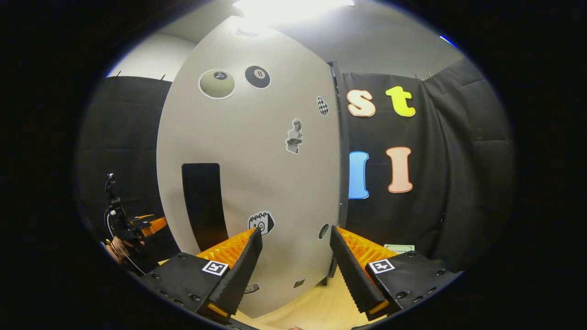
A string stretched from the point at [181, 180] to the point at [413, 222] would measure 97 cm.
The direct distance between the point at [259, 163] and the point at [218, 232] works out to 10 cm.
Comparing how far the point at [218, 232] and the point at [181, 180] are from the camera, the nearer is the point at [181, 180].
